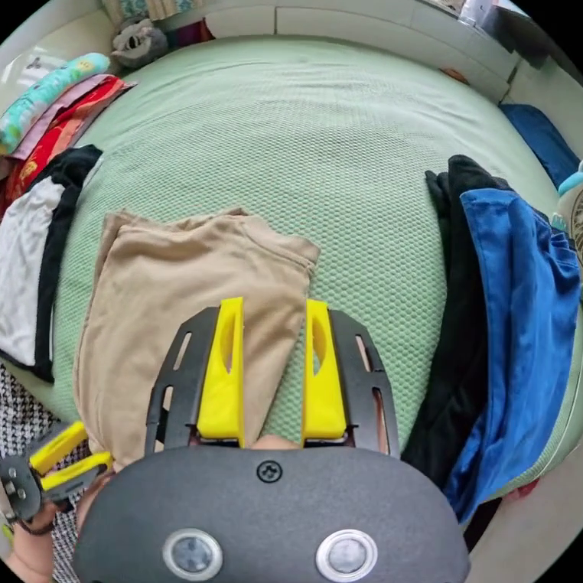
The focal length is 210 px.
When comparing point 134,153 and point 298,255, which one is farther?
point 134,153

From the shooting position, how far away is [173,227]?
0.841ft

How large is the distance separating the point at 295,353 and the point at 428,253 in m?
0.215

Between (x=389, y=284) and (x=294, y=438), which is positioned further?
(x=389, y=284)

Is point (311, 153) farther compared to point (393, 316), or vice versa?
point (311, 153)

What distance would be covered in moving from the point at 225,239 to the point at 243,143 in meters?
0.200

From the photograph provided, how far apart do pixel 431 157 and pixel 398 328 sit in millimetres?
339

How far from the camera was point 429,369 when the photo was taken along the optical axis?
21.0 cm

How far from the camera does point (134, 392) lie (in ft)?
0.669

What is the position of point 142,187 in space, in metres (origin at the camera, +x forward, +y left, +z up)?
(0.292, 0.251, 0.184)

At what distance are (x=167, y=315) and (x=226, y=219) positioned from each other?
13.9cm

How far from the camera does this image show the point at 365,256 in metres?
0.250

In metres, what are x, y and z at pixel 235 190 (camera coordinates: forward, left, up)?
(0.288, 0.080, 0.148)

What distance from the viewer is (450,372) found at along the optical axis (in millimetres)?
180

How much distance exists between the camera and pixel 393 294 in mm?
237

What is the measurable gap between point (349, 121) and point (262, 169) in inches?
8.60

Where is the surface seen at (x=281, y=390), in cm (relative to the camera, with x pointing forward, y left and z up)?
(21.3, 0.9, -10.5)

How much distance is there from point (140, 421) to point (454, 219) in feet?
1.523

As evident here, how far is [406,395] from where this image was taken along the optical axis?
0.673ft

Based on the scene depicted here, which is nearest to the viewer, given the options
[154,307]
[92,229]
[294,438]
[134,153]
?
[294,438]

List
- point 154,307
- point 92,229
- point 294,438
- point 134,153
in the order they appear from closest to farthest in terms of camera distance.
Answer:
point 294,438 → point 154,307 → point 92,229 → point 134,153

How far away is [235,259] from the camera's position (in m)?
0.246

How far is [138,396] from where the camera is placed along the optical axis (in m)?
0.203
